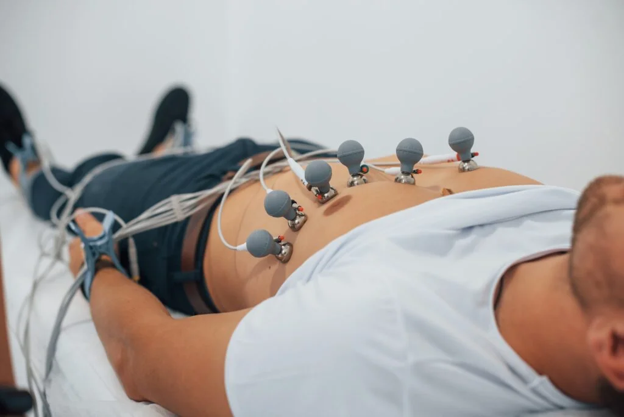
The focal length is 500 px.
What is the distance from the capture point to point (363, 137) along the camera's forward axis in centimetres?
104

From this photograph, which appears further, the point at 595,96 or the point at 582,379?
the point at 595,96

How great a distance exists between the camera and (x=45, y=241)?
1.09m

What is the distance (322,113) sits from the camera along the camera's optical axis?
130 centimetres

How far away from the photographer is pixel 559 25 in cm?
91

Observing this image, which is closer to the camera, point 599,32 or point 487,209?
point 487,209

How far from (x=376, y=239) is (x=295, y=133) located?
35.3 inches

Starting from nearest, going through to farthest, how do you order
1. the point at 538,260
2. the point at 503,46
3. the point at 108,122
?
the point at 538,260 → the point at 503,46 → the point at 108,122

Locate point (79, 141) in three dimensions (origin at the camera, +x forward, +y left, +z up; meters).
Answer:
(1.74, 0.81, 0.23)

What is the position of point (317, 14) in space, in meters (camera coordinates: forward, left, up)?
(1.36, -0.01, 0.53)

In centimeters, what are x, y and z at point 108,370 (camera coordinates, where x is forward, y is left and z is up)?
(73, 30, -24)

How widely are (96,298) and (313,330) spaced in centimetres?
43

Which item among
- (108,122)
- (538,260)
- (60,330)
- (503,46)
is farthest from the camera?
(108,122)

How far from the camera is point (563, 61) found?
2.96 feet

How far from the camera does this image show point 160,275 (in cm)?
84

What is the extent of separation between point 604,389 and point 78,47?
1.79 meters

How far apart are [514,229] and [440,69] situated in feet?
1.84

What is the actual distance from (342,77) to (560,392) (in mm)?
935

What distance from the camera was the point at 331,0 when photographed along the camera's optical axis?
131cm

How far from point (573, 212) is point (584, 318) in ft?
0.63

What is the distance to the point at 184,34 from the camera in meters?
1.83

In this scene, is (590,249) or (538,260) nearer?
(590,249)

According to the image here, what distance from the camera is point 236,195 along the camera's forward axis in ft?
2.73
